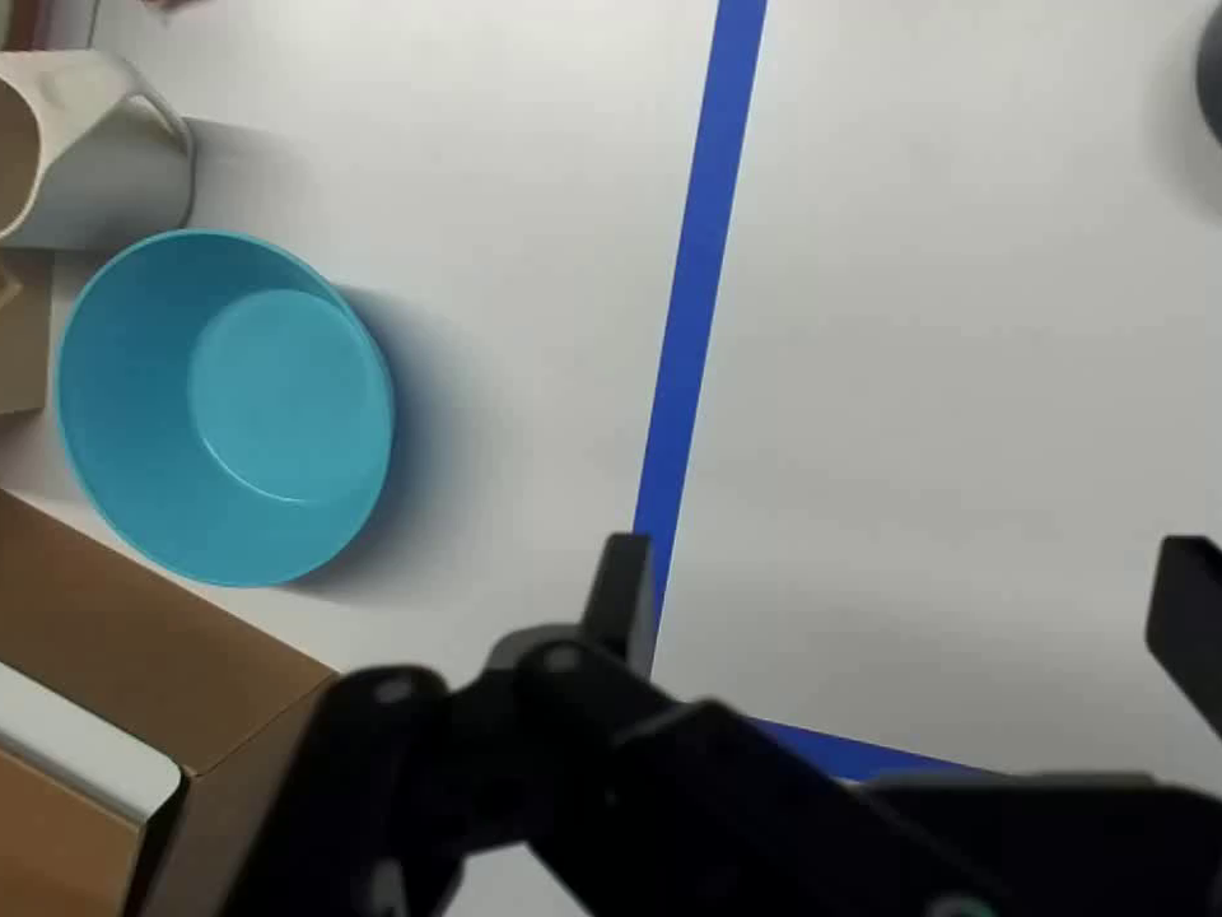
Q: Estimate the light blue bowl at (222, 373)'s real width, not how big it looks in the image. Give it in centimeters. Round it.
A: 18
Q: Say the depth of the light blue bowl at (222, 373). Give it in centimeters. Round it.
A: 51
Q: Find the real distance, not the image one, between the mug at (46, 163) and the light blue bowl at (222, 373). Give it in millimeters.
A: 133
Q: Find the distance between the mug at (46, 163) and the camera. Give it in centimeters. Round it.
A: 40
